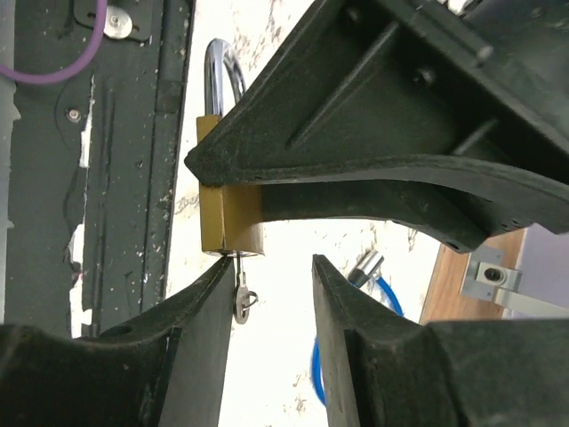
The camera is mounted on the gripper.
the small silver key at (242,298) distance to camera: 14.7 cm
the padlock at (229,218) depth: 12.5 cm
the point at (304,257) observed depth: 47.9 cm
